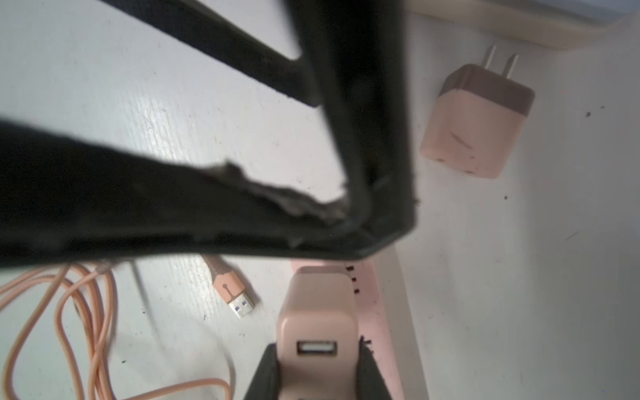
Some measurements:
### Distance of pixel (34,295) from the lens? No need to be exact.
It's about 0.18 meters away.

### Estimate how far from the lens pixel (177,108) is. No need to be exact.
0.16 meters, roughly.

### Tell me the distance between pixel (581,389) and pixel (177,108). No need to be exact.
Approximately 0.33 meters.

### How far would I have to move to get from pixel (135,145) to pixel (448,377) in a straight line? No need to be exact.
Close to 0.25 meters.

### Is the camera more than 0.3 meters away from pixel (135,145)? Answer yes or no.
No.

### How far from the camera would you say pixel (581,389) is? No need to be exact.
0.18 meters, roughly.

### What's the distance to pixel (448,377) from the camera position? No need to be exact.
It's roughly 0.18 meters from the lens.

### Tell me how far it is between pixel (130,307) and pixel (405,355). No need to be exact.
0.19 meters

